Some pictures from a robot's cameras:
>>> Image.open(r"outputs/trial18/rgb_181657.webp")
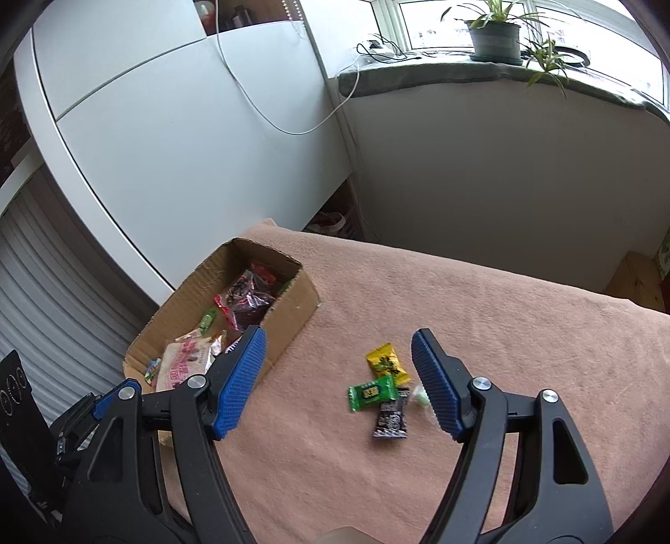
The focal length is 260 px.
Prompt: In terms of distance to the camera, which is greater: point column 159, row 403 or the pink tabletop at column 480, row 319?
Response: The pink tabletop at column 480, row 319

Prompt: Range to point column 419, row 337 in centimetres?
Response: 10.2 centimeters

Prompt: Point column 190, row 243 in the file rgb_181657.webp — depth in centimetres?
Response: 40.7 centimeters

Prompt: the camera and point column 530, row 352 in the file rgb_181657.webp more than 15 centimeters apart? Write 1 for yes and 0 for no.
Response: 1

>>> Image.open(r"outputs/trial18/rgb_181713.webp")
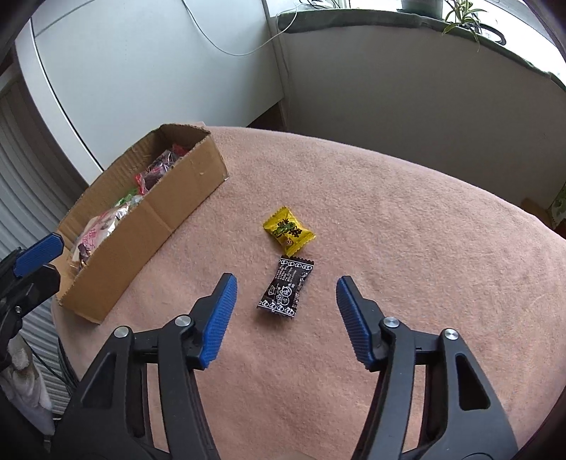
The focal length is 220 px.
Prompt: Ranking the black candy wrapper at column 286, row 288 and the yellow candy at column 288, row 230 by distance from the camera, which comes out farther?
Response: The yellow candy

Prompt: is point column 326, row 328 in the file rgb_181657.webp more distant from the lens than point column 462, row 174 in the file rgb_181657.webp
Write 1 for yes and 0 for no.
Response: 0

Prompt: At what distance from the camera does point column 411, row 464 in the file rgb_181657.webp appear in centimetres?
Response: 16.5 centimeters

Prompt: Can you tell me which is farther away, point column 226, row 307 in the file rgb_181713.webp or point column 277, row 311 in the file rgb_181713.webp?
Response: Point column 277, row 311 in the file rgb_181713.webp

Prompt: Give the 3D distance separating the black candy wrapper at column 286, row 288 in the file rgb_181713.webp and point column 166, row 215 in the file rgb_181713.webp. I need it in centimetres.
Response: 14.4 centimeters

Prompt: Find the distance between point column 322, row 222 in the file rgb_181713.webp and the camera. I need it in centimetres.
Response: 19.6 centimeters

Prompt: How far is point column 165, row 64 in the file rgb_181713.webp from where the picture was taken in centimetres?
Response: 31.7 centimeters

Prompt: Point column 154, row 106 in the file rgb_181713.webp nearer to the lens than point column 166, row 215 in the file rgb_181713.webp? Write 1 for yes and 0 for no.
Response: 0

